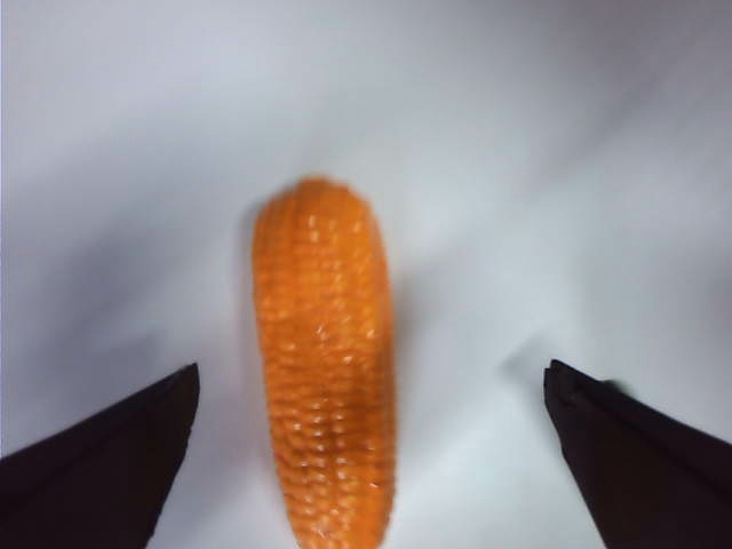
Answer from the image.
What is the forward (approach-axis) distance from the jaw tips to the corn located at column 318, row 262?
1. 5.0 cm
2. 10.1 cm
1
What lateral offset separates the corn from the gripper's fingertips in cm?
1.9 cm to the left.
